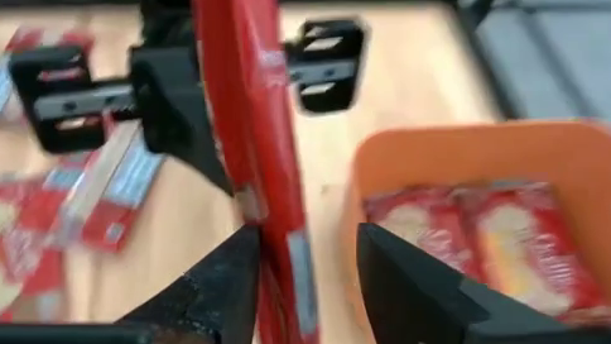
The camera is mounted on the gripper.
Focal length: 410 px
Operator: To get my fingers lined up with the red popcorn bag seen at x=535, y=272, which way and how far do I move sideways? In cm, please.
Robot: Lining my fingers up with the red popcorn bag seen at x=535, y=272 takes a sideways move of 24.0 cm right.
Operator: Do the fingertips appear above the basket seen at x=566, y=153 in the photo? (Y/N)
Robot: N.
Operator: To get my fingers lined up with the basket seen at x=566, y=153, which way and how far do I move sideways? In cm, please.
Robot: Lining my fingers up with the basket seen at x=566, y=153 takes a sideways move of 27.4 cm right.
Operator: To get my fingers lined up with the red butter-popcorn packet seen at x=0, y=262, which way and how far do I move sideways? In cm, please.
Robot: Lining my fingers up with the red butter-popcorn packet seen at x=0, y=262 takes a sideways move of 25.7 cm left.
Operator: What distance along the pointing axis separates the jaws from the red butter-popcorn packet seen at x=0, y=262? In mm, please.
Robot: The remaining forward travel before the fingers are even with the red butter-popcorn packet seen at x=0, y=262 is 224 mm.
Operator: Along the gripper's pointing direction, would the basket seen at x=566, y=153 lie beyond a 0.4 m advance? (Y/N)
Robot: N.
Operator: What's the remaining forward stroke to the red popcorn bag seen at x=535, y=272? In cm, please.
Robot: Looking down the gripper's axis, the fingertips are behind the red popcorn bag seen at x=535, y=272 by 22.4 cm.
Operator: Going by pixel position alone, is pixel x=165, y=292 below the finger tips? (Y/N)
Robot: Y.
